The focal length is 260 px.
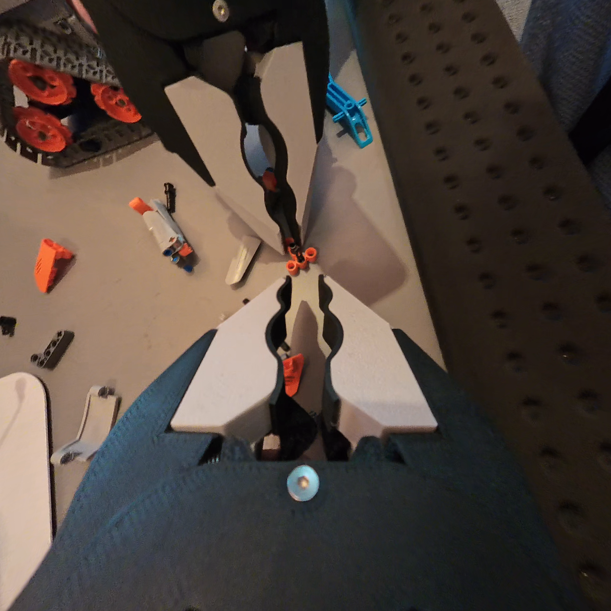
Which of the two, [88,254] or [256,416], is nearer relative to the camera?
[256,416]

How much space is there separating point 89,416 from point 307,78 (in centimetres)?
24.7

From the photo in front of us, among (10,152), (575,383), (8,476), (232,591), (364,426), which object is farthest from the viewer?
(10,152)

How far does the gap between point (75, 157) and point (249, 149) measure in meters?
0.17

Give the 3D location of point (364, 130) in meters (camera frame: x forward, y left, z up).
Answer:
(0.195, -0.045, 0.133)

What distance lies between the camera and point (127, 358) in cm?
18.8

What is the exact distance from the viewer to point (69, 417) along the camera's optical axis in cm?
18.5

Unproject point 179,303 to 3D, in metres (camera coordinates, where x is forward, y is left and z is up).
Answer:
(0.192, 0.094, 0.001)

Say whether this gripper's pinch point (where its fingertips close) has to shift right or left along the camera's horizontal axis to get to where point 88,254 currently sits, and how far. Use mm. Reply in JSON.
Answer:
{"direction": "left", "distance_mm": 184}

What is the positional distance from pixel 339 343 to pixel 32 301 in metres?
0.27

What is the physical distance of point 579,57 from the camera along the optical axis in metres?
0.14

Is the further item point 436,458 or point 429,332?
point 429,332

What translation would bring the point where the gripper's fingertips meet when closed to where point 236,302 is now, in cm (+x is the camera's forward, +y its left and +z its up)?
(3.3, 5.0, -1.3)

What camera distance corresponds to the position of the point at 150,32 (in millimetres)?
92

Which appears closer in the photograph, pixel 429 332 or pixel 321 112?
pixel 321 112

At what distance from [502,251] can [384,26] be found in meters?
0.20

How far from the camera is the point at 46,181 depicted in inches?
9.74

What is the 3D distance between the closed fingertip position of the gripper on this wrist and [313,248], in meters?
0.04

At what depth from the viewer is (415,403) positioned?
0.07m

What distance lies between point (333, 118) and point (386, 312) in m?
0.15

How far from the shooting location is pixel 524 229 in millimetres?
142

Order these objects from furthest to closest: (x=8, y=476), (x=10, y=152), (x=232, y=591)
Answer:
1. (x=10, y=152)
2. (x=8, y=476)
3. (x=232, y=591)

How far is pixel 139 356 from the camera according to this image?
7.36 inches

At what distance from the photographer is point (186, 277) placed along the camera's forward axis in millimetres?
197

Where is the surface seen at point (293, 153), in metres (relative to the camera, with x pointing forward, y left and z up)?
(0.138, 0.006, 0.081)

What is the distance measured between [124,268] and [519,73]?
312 millimetres

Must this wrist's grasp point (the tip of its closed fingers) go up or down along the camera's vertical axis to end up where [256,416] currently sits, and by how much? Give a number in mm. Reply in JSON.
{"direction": "down", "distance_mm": 45}
